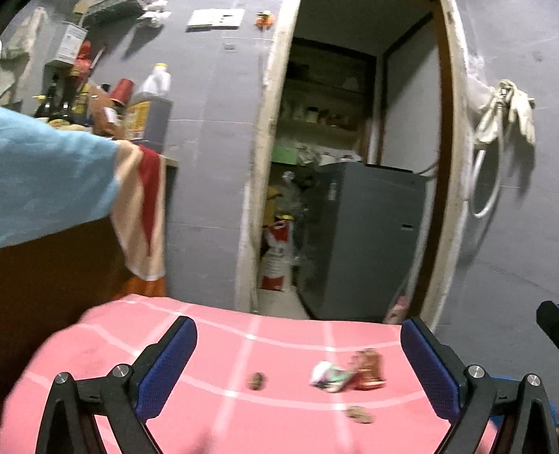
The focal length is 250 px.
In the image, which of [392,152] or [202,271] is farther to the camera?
[392,152]

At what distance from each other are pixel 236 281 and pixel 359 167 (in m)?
0.716

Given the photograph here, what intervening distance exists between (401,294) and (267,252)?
894 millimetres

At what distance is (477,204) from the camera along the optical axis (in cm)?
68.5

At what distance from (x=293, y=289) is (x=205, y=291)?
1.022 m

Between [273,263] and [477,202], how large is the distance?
4.112ft

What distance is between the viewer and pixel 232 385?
0.671ft

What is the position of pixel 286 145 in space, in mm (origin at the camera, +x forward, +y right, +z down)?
(1870, 50, -652)

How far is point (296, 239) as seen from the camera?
1.665m

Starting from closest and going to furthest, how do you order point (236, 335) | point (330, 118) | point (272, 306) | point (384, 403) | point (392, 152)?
point (384, 403) < point (236, 335) < point (272, 306) < point (392, 152) < point (330, 118)

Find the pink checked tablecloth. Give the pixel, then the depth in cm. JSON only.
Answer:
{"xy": [255, 438], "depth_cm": 14.0}

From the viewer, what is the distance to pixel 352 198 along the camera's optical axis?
1.044m

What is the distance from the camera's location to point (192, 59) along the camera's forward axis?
1.898ft

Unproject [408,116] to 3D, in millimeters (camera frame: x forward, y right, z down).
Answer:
(1324, 827, -751)

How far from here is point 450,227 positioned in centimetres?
74.3

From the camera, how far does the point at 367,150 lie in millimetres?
1831

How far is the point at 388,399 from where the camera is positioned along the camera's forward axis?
18.4 centimetres
